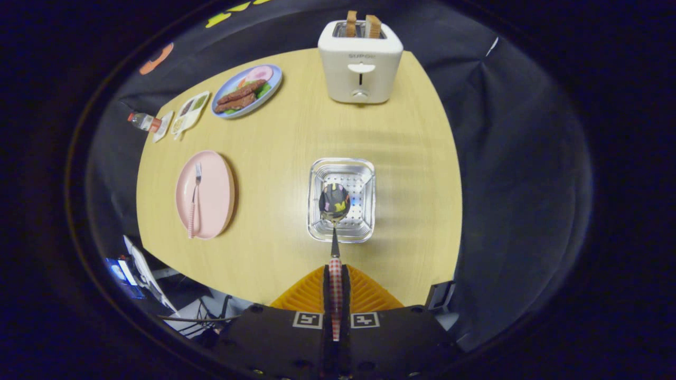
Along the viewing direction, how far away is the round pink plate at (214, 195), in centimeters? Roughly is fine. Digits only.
29
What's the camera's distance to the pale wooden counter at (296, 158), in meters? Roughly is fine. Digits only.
0.29
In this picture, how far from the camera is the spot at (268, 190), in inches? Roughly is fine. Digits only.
11
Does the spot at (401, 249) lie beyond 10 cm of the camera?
Yes
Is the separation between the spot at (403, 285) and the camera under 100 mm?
No
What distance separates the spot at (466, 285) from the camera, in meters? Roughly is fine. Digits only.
0.40
